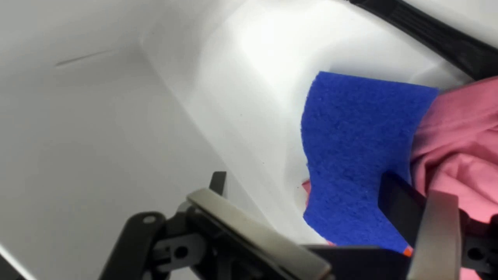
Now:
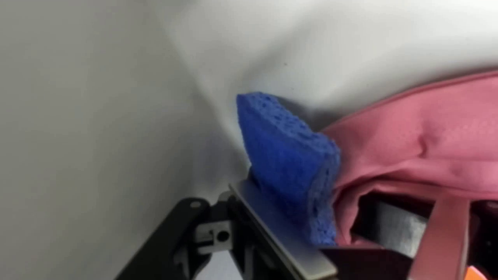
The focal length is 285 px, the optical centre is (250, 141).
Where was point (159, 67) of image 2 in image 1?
[178, 121]
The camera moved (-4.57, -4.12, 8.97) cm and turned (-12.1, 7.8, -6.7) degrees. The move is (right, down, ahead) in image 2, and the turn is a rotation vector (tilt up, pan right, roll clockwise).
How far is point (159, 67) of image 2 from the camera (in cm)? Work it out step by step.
Same point in image 1: (178, 121)
Lens distortion: small
With the camera's turn undone = (178, 121) rotated by (12.1, -7.8, 6.7) degrees = (138, 45)
Disparity in y = 45 − 67 = -22 px
Pixels from centre = 45 − 141 = -96 px
Depth = (focal length × move down − pixels from centre × move ahead) ÷ disparity = (285 × (-4.12) − (-96) × 8.97) ÷ (-22) = (-1174.2 − (-861.12)) ÷ (-22) = -313.08 ÷ (-22) = 14.2 cm
